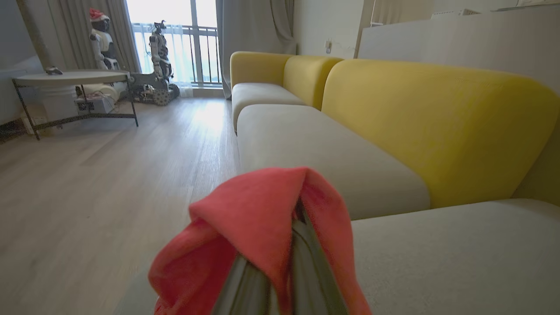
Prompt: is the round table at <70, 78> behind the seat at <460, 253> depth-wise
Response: yes

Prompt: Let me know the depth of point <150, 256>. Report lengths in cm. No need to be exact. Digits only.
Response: 76

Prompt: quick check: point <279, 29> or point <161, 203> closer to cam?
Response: point <161, 203>

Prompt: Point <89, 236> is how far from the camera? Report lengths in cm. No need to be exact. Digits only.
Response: 83

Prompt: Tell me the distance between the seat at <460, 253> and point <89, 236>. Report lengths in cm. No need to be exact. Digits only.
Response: 117

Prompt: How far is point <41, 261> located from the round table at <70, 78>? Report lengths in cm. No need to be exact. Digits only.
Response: 146

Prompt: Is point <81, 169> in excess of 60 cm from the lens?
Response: yes

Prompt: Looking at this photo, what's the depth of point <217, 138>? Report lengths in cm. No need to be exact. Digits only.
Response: 183

